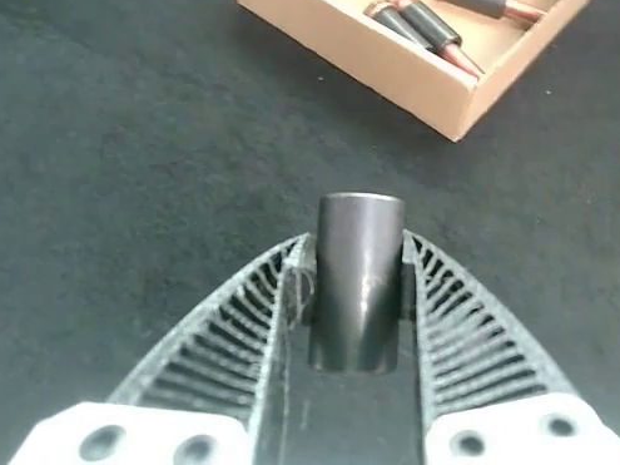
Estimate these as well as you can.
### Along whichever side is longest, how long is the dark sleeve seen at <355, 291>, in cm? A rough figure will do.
4 cm

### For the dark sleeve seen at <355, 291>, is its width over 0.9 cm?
yep

